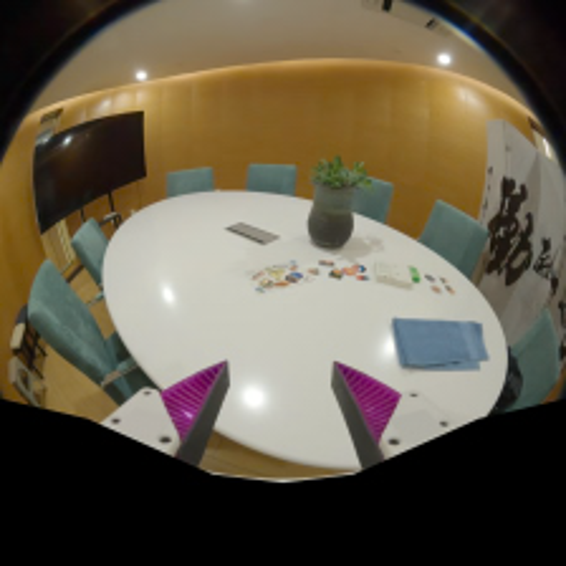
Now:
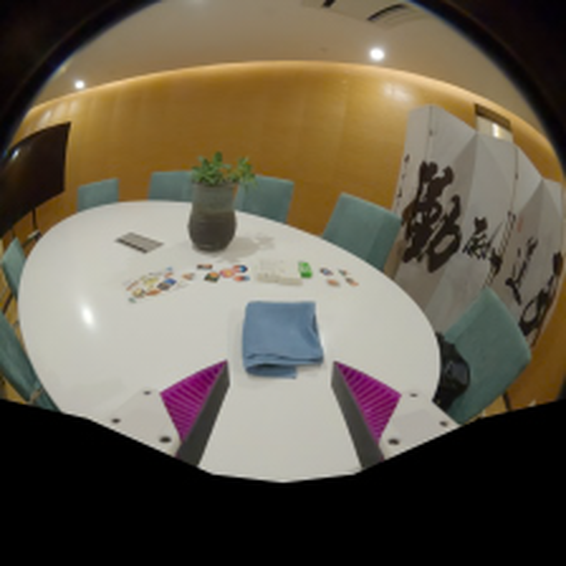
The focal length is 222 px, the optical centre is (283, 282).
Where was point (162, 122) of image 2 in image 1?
[249, 114]
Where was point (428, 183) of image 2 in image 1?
[509, 198]
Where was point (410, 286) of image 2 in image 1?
[489, 298]
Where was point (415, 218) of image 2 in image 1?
[498, 232]
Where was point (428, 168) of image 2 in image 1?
[508, 183]
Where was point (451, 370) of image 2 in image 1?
[510, 381]
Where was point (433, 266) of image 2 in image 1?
[509, 280]
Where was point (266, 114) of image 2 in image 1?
[354, 112]
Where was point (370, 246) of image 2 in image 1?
[461, 255]
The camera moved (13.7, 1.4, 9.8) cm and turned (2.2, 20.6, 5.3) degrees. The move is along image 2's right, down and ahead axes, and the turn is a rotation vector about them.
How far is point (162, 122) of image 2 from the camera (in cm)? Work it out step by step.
Match in image 1: (249, 114)
Lens distortion: too large to triangulate
Depth by eye ≈ 224.5 cm
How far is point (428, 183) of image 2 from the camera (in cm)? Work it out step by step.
Match in image 1: (509, 198)
Lens distortion: too large to triangulate
Depth by eye ≈ 109.8 cm
